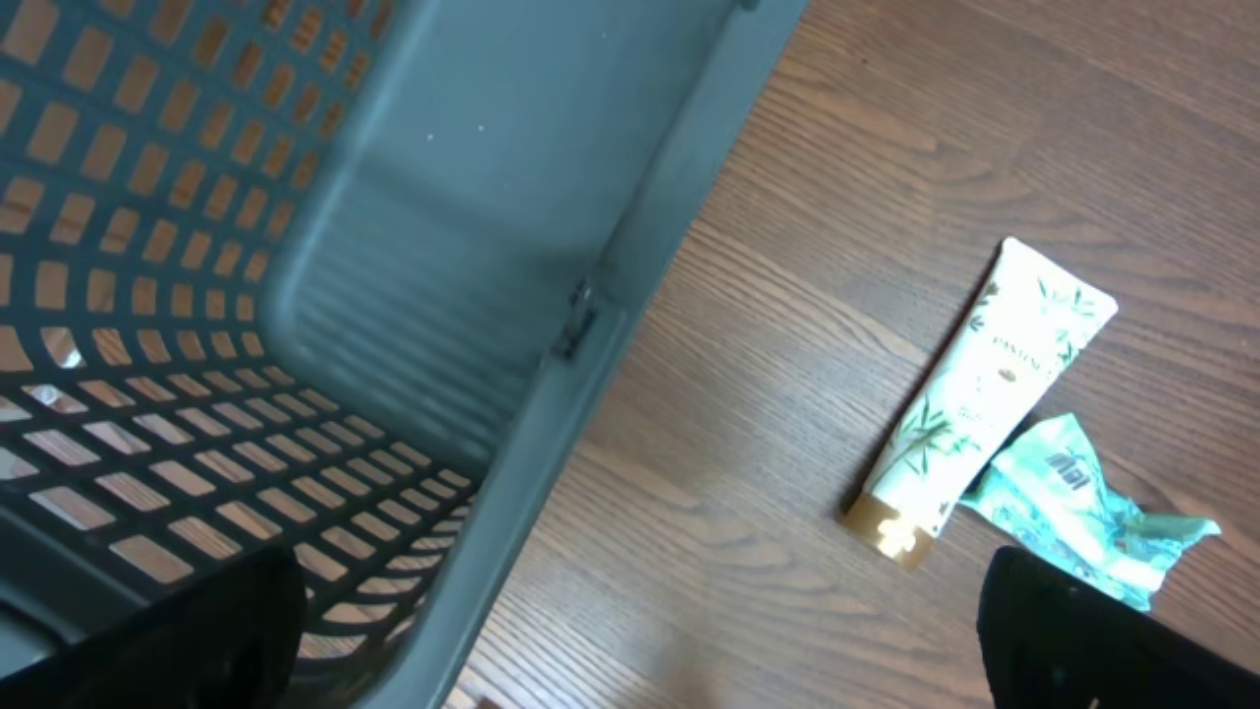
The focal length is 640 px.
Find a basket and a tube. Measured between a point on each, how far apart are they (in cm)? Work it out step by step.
Basket: pixel (357, 195), depth: about 46.3 cm
Tube: pixel (1038, 314), depth: about 39.0 cm
Difference in the image plane: about 45.9 cm
Depth difference = 46.3 - 39.0 = 7.3 cm
Straight-line distance = sqrt(difference in the image plane^2 + depth difference^2) = sqrt(45.9^2 + 7.3^2) = 46.5 cm
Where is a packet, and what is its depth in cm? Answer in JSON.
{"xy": [1044, 499], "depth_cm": 37.8}
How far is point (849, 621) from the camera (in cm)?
41.6
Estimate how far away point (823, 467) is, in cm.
42.1
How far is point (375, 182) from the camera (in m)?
0.461
